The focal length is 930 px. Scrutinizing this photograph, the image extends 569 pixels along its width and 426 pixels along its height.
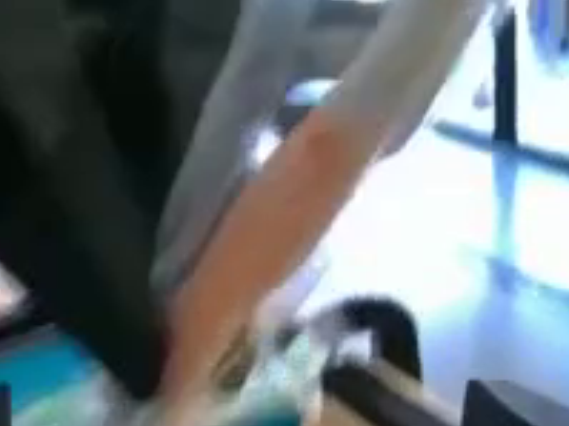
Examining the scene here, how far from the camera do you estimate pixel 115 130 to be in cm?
16.2

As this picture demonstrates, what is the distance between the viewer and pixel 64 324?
136 mm

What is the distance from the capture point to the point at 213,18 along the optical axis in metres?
0.164

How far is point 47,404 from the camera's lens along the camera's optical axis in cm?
44.1

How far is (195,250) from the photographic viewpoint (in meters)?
0.132

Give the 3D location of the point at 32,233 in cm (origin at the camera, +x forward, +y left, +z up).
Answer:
(13.7, 3.8, -0.3)

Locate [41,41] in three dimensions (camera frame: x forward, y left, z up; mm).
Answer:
(143, 38, 27)

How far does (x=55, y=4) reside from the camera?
0.148 metres

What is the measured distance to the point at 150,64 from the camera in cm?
15.7

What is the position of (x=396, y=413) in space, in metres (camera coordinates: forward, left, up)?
(0.503, -0.058, -0.107)

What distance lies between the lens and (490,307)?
2407 millimetres

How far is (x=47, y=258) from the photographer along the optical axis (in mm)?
135
